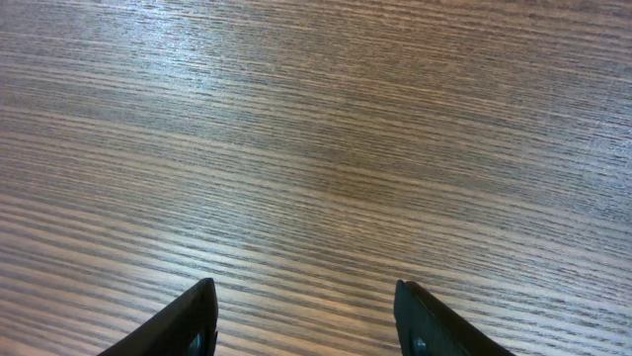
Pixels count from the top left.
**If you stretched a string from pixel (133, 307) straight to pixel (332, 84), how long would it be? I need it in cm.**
14.8

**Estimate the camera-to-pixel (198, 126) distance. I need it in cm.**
13.4

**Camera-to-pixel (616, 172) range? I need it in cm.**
11.0

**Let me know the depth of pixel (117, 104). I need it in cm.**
13.9

